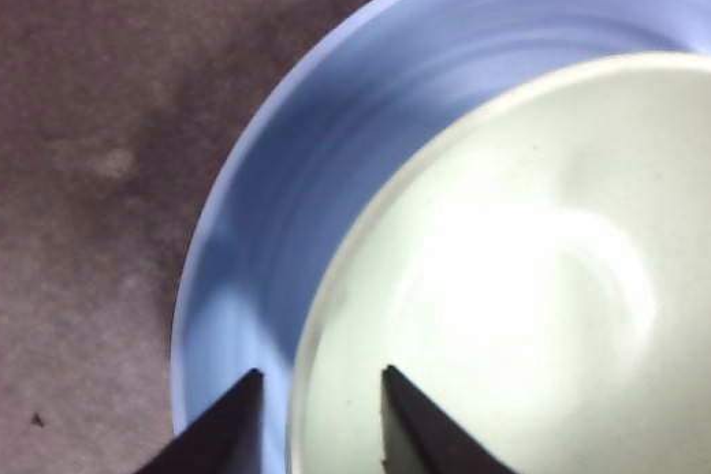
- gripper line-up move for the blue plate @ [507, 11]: right by 4cm, up by 7cm
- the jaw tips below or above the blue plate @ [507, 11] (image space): below
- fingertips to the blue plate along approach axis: 6cm
